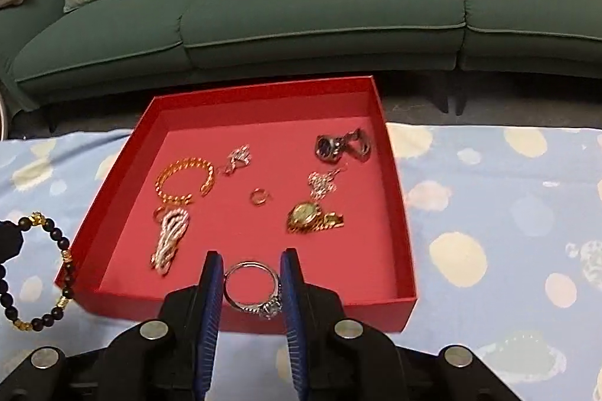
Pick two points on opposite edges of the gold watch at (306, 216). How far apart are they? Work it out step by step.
Real span ≈ 4.1 cm
Edge pixels: (287, 218), (337, 213)
Span in the image = √((337 - 287)² + (218 - 213)²) = 50 px
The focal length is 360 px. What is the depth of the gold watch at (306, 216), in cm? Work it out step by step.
Depth = focal length × real span / span in the image = 360 × 4.1 / 50 = 29.5 cm
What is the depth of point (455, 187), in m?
0.275
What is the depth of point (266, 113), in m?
0.388
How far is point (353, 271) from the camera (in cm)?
24.5
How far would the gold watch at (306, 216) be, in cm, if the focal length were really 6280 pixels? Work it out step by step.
Depth = focal length × real span / span in the image = 6280 × 4.1 / 50 = 515.0 cm
